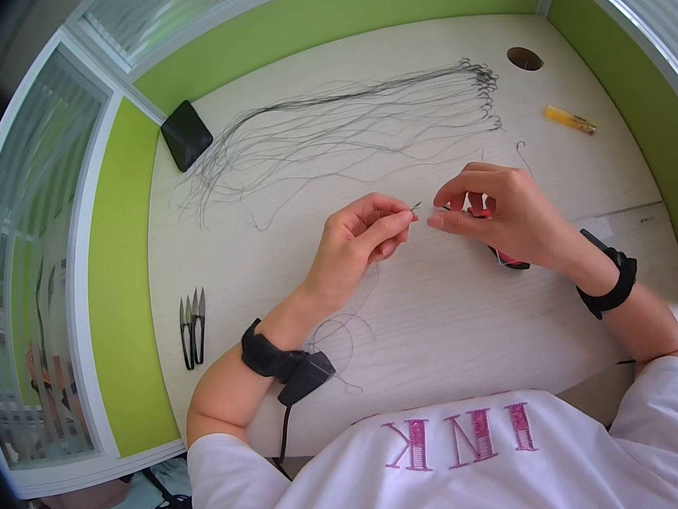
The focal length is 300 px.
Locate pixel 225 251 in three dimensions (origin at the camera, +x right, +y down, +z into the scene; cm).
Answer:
(-15.5, -0.3, 38.4)

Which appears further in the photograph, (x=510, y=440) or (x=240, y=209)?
(x=240, y=209)

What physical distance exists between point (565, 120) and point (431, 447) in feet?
1.410

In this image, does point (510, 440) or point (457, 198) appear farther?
point (457, 198)

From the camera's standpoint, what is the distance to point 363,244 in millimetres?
249

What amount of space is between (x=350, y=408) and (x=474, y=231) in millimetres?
229

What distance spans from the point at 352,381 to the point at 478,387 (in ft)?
0.449

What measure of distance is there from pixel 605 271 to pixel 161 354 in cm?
55.9

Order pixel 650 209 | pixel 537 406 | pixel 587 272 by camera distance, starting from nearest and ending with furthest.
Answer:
pixel 587 272 → pixel 537 406 → pixel 650 209

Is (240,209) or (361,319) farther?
(240,209)

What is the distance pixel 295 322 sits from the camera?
0.275m

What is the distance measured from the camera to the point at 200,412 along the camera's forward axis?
28.2cm

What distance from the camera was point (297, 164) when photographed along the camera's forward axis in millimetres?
379

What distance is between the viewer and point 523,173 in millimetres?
195

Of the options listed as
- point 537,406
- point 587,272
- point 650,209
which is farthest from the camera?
point 650,209

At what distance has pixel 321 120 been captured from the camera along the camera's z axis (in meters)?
0.386

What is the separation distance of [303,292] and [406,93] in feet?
0.978

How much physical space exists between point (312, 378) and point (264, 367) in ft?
0.160

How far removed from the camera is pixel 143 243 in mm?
420

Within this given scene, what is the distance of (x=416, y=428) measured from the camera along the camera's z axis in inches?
8.71

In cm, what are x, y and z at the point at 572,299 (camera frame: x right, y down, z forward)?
(25.4, 5.3, 25.1)

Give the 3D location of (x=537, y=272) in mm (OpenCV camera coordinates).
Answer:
(213, 21, 270)

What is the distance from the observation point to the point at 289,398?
291 millimetres
